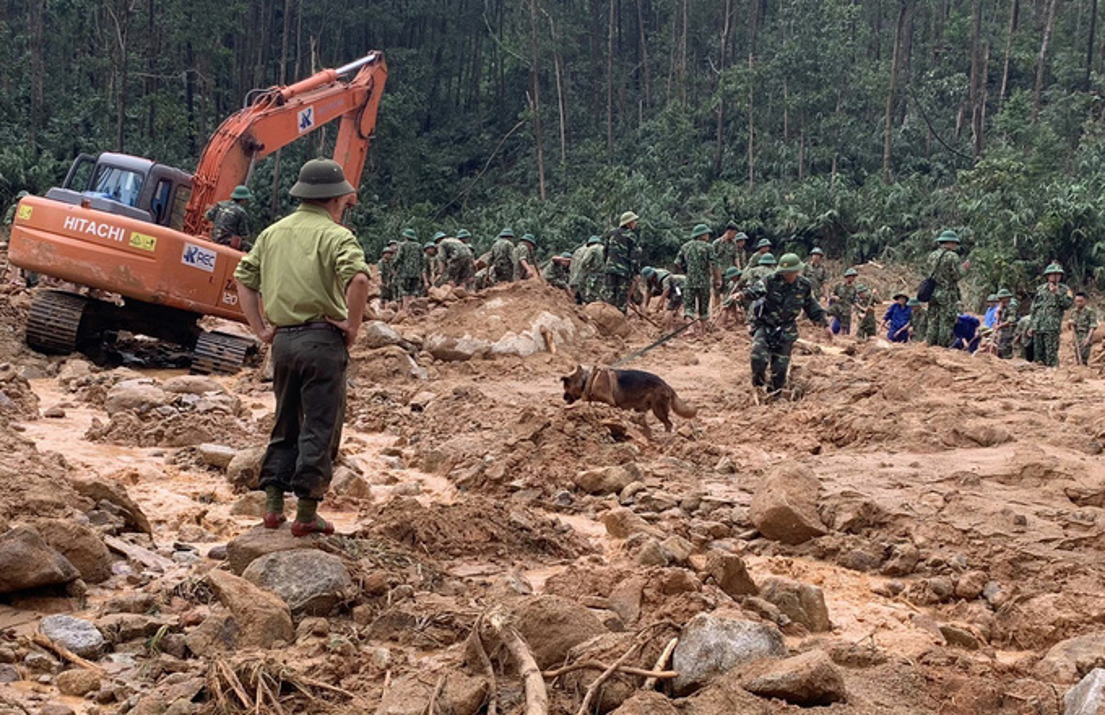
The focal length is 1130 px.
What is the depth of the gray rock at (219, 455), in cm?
747.7
